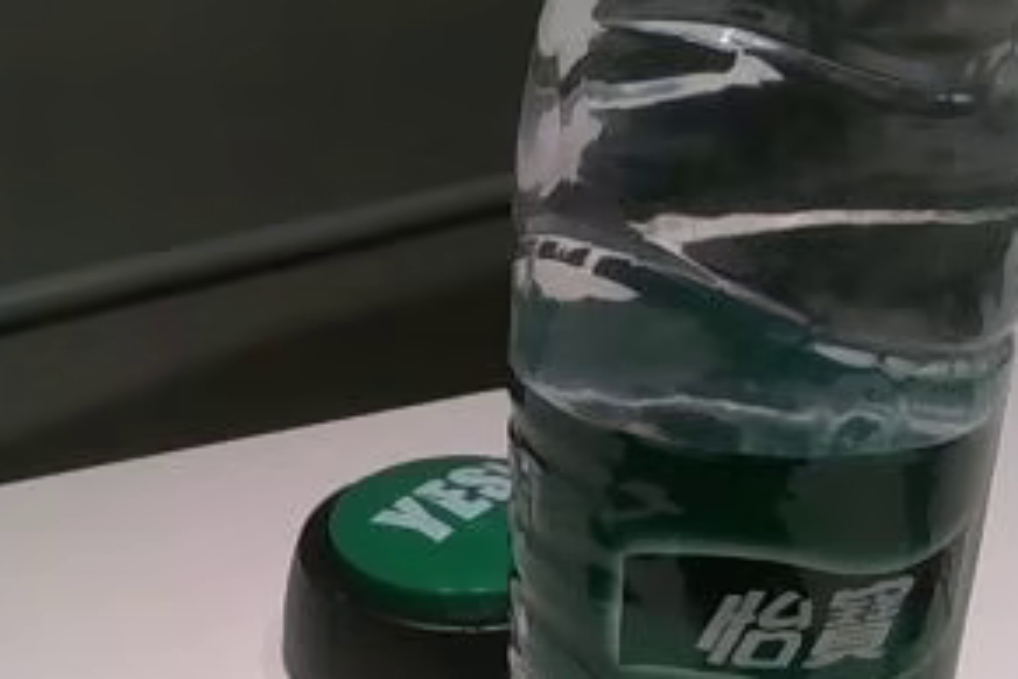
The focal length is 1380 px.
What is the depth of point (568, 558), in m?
0.178
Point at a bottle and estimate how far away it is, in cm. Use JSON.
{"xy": [781, 120], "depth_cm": 14.8}
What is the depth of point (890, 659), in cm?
17.4
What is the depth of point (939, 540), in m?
0.169
